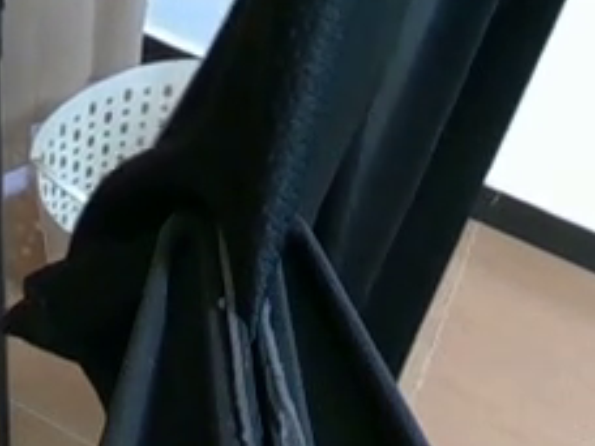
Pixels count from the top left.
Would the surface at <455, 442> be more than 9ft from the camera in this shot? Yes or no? no
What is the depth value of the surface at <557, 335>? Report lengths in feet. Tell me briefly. The depth is 5.4ft.
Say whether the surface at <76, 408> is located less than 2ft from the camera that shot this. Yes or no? no
